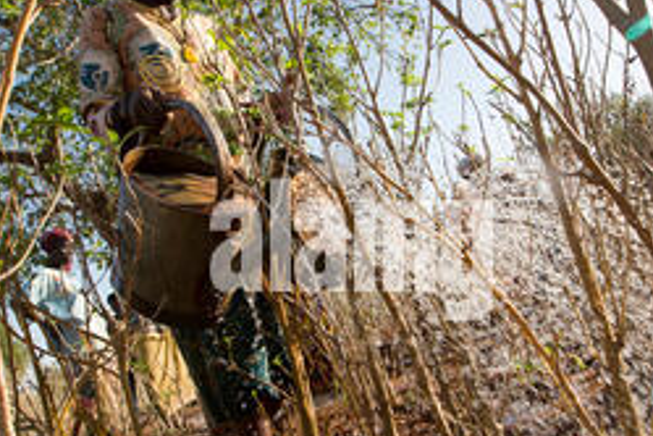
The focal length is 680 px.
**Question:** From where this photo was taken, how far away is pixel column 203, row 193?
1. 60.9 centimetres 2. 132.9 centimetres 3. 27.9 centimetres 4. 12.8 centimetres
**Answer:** 2

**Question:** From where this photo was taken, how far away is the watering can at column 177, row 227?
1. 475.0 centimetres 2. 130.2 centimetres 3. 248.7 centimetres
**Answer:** 2

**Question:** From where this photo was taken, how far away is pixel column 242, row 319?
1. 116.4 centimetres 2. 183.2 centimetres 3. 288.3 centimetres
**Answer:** 2

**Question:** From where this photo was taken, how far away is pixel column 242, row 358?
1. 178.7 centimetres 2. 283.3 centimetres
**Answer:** 1

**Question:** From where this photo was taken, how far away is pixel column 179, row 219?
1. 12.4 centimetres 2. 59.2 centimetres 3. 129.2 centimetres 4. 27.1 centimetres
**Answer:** 3

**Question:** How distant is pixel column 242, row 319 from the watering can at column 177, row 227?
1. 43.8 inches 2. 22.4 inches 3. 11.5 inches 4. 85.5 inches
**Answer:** 2

